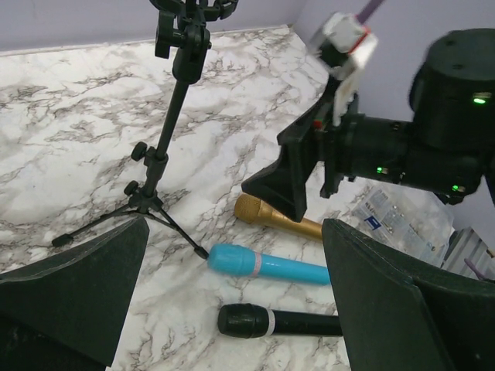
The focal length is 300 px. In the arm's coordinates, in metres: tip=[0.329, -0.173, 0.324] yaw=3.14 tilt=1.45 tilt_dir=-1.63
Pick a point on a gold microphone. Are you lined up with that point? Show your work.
Gold microphone: pixel (251, 210)
Going straight down, the gripper lands at: (151, 321)
Gap right in the picture: about 0.122 m
Gap up in the picture: about 0.162 m
Picture right, in the arm's axes = (cos(yaw), sin(yaw)) = (cos(3.14), sin(3.14)) = (-1.000, 0.002)
Picture up, in the arm's axes = (-sin(yaw), cos(yaw)) = (-0.002, -1.000)
Move = gap right * picture right + gap up * picture up = 0.122 * (-1.000, 0.002) + 0.162 * (-0.002, -1.000) = (-0.122, -0.162) m
New position = tip + move = (0.329, -0.173) + (-0.122, -0.162) = (0.207, -0.335) m
Distance to move = sqrt((-0.122)^2 + (-0.162)^2) = 0.203 m
Lined up (within 0.02 m)? 0.203 >= 0.02, so no
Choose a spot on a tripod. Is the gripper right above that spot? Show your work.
Tripod: pixel (191, 38)
Going straight down, the gripper lands at: (151, 321)
Gap right in the picture: about -0.037 m (measured in the arm's xy plane; from this camera angle, the point appears right of the landing spot)
Gap up in the picture: about 0.127 m
Picture right, in the arm's axes = (cos(yaw), sin(yaw)) = (cos(3.14), sin(3.14)) = (-1.000, 0.002)
Picture up, in the arm's axes = (-sin(yaw), cos(yaw)) = (-0.002, -1.000)
Move = gap right * picture right + gap up * picture up = -0.037 * (-1.000, 0.002) + 0.127 * (-0.002, -1.000) = (0.037, -0.127) m
New position = tip + move = (0.329, -0.173) + (0.037, -0.127) = (0.366, -0.300) m
Distance to move = sqrt(0.037^2 + (-0.127)^2) = 0.132 m
Lined up (within 0.02 m)? 0.132 >= 0.02, so no
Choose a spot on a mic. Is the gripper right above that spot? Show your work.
Mic: pixel (246, 321)
Going straight down, the gripper lands at: (151, 321)
Gap right in the picture: about 0.116 m
Gap up in the picture: about 0.001 m
Picture right, in the arm's axes = (cos(yaw), sin(yaw)) = (cos(3.14), sin(3.14)) = (-1.000, 0.002)
Picture up, in the arm's axes = (-sin(yaw), cos(yaw)) = (-0.002, -1.000)
Move = gap right * picture right + gap up * picture up = 0.116 * (-1.000, 0.002) + 0.001 * (-0.002, -1.000) = (-0.116, -0.001) m
New position = tip + move = (0.329, -0.173) + (-0.116, -0.001) = (0.213, -0.174) m
Distance to move = sqrt((-0.116)^2 + (-0.001)^2) = 0.116 m
Lined up (within 0.02 m)? 0.116 >= 0.02, so no
